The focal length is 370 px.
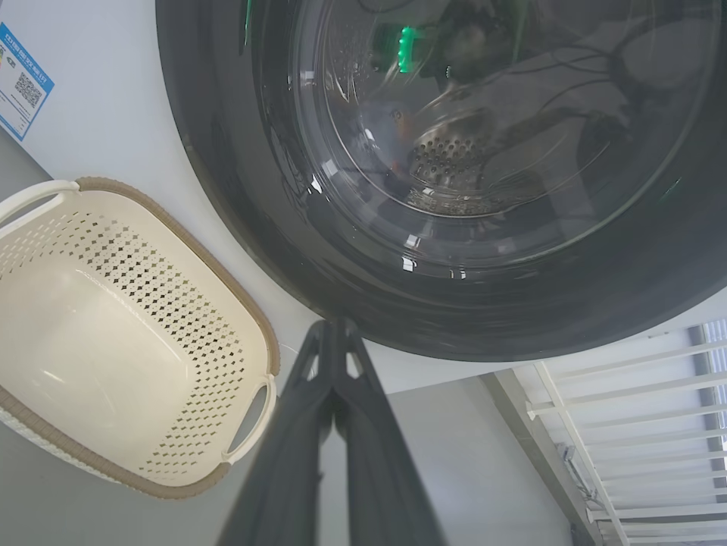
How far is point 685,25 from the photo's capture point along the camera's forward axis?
0.734ft

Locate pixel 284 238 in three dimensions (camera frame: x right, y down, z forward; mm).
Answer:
(-73, -31, 338)

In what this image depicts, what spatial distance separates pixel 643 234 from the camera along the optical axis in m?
0.280

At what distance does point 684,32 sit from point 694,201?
0.109m

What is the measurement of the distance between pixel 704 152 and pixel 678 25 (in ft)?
0.274

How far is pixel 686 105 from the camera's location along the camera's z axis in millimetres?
245

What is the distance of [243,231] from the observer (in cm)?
33.5

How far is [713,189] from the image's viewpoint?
0.825 ft

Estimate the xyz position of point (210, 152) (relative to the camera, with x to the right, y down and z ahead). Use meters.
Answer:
(-0.123, -0.097, 0.291)

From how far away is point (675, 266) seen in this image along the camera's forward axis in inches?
10.50

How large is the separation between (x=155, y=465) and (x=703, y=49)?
522 mm

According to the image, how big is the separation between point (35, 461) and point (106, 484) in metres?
0.074

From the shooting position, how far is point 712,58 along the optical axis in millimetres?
225

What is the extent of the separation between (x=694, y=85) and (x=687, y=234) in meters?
0.099

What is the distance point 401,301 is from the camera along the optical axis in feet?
1.171

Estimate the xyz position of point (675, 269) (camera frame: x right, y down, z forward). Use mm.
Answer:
(219, -2, 267)

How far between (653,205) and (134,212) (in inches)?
18.15

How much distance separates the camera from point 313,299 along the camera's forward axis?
0.377 m
